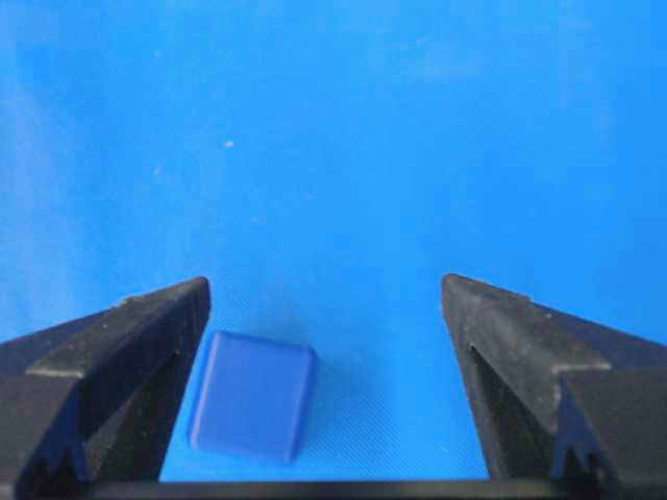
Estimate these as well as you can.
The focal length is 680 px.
Let me know the depth of the spot at 625,110. Use cm. Answer in a sentence.
Answer:
The camera is 28.4 centimetres from the spot at 625,110.
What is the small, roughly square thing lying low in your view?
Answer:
It looks like a plain blue block.
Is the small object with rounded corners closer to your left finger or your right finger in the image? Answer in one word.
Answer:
Left
How much is the distance from the blue block at 252,396 to the spot at 625,110? Use cm. Tell me briefly.
Answer:
Just about 19.3 centimetres.
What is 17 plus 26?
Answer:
It's 43.
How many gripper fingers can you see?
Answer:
I can see two gripper fingers.
how far away is the blue block at 252,396 from the camera in this shot
Use cm. Answer in a sentence.
Answer:
I'd estimate 23.7 centimetres.
